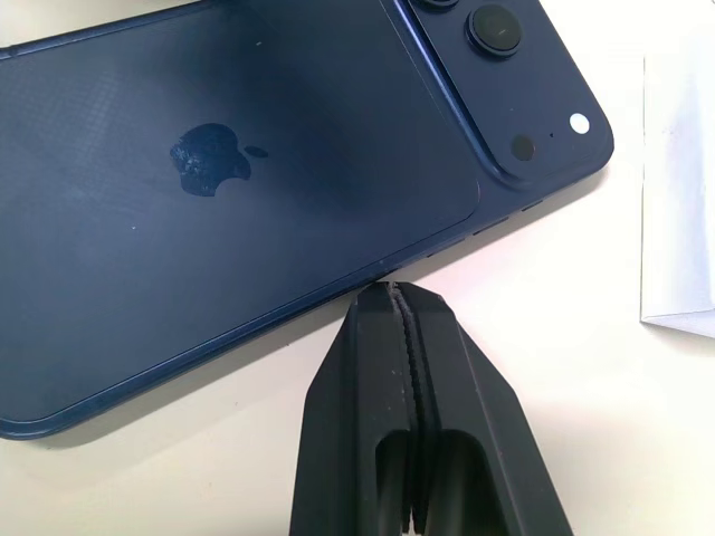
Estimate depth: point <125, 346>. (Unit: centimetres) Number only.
8.3

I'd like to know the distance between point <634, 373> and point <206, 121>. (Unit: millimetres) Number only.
122

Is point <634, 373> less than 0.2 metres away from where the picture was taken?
yes

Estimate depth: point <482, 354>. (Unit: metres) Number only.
0.072

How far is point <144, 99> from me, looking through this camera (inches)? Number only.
3.8

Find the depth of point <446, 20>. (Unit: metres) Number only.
0.113

